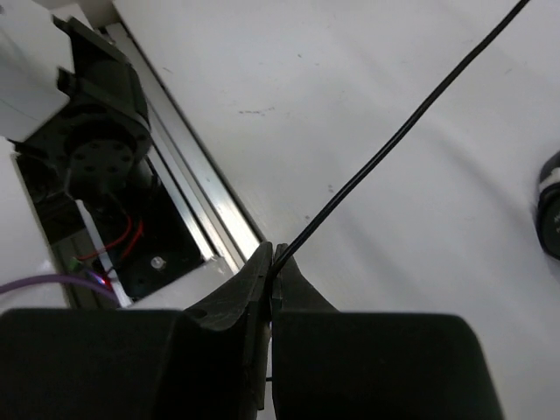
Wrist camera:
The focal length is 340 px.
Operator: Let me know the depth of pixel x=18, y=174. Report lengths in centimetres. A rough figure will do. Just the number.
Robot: 33
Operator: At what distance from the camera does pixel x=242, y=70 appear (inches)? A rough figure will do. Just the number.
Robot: 16
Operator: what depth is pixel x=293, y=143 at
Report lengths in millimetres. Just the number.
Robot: 367
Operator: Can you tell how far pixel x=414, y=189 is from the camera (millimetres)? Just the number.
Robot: 349
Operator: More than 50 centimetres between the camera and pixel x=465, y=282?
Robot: no
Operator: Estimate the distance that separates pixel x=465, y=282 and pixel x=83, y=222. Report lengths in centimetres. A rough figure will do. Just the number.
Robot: 35
